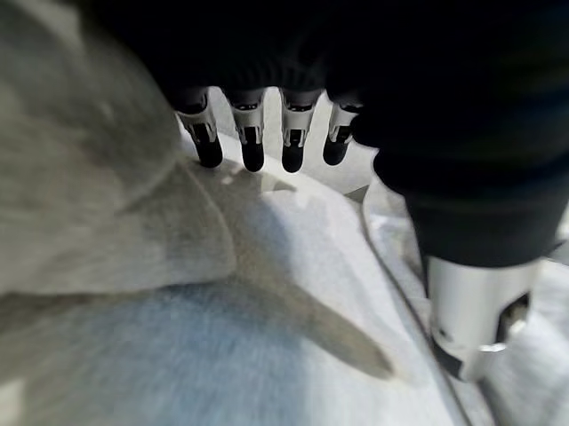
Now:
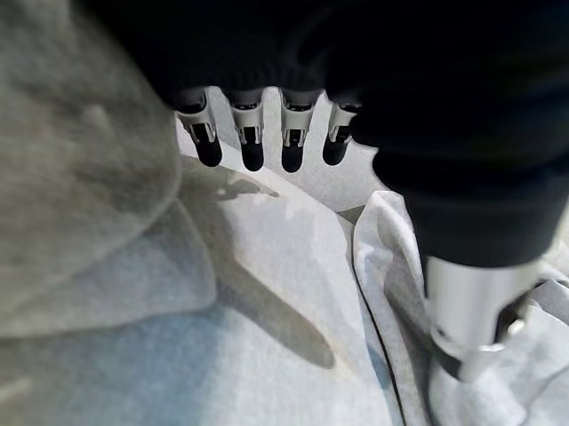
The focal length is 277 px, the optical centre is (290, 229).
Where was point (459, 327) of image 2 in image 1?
on the gripper
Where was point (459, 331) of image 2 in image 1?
on the gripper
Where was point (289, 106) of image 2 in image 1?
on the gripper
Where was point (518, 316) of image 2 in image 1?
on the gripper
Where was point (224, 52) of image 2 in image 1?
on the gripper
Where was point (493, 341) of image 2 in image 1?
on the gripper
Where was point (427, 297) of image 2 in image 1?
on the gripper
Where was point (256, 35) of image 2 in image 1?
on the gripper
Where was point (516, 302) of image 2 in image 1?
on the gripper
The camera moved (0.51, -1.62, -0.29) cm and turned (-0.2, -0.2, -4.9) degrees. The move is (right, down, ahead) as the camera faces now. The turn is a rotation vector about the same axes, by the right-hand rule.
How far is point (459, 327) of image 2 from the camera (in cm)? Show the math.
In image 1: it moves with the camera, so can't triangulate
Estimated depth: about 7.8 cm
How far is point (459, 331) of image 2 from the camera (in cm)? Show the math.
In image 1: it moves with the camera, so can't triangulate
Estimated depth: about 7.8 cm
